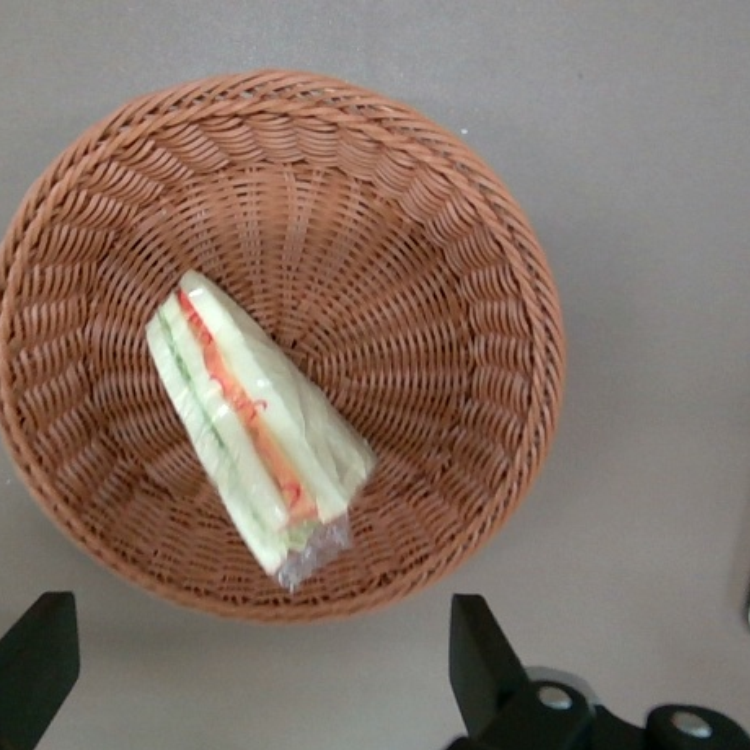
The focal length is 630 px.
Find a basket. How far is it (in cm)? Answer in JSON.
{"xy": [83, 212], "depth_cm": 30.4}
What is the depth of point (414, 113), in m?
0.27
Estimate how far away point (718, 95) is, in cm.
31.8
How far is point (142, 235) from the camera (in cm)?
33.4
